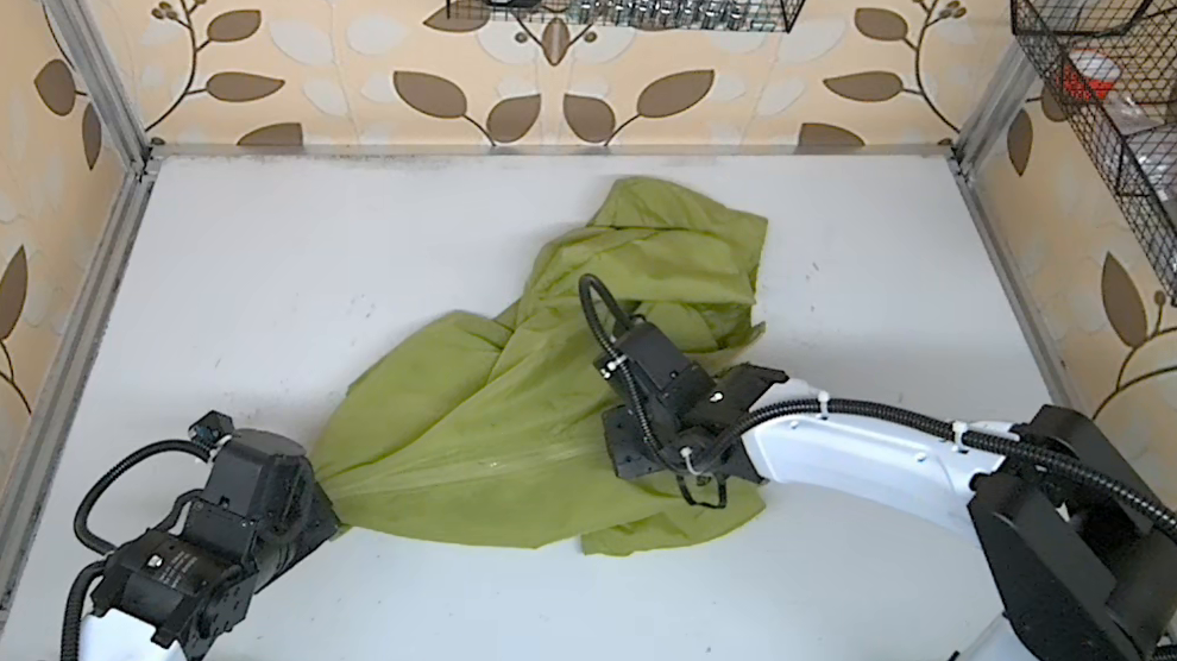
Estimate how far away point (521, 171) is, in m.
1.215
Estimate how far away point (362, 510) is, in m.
0.866
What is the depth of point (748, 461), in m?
0.640
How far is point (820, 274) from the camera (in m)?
1.104
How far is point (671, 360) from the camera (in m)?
0.718
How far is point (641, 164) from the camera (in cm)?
122.1
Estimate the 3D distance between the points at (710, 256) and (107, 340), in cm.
72.5
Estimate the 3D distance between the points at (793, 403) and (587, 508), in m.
0.315
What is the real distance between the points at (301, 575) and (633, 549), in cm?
32.2
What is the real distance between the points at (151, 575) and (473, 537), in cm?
37.0
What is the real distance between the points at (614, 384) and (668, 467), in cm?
8.1
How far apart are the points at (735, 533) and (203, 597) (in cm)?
52.0
